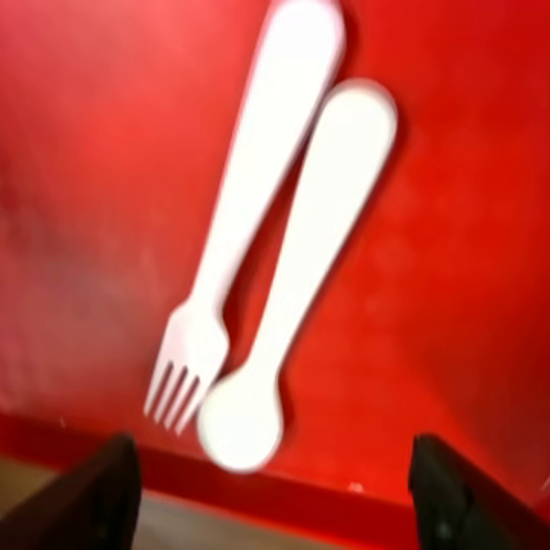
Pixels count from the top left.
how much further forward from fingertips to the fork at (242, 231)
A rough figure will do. 9 cm
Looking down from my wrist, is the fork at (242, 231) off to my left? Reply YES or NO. YES
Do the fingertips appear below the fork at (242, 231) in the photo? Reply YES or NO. YES
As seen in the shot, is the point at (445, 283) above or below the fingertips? above
